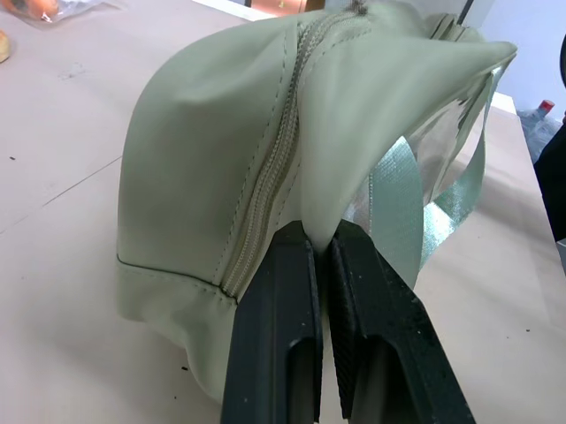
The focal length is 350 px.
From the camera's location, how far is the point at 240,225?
0.12m

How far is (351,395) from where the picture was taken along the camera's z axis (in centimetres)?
6.7

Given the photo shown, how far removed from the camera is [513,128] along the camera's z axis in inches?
22.22

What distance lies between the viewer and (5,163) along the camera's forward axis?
0.846 feet

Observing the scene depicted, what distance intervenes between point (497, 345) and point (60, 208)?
0.31m

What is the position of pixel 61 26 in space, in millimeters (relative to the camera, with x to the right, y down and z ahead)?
(-295, -247, 455)

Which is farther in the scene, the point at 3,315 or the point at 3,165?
the point at 3,165

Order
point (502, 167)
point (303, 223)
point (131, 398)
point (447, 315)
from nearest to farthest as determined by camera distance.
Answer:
point (303, 223) → point (131, 398) → point (447, 315) → point (502, 167)

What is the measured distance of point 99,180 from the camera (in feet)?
0.87

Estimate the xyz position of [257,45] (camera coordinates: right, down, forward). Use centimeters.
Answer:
(-0.8, -5.2, 10.8)

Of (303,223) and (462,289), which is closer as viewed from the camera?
(303,223)

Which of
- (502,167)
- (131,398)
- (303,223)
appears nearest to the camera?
(303,223)

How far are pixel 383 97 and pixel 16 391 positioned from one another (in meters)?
0.20

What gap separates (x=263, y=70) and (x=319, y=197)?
0.141 feet

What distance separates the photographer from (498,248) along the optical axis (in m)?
0.31

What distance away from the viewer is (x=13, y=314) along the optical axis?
18.0cm

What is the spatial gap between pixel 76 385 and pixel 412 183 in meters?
0.17

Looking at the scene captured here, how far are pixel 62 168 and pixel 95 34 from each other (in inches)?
11.57

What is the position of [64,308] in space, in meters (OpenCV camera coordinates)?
(-0.120, 0.053, 0.188)

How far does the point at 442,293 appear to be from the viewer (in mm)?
250

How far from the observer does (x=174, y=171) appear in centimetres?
11.2

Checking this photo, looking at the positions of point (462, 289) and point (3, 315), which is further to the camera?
point (462, 289)

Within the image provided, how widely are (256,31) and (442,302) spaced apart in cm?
21.7
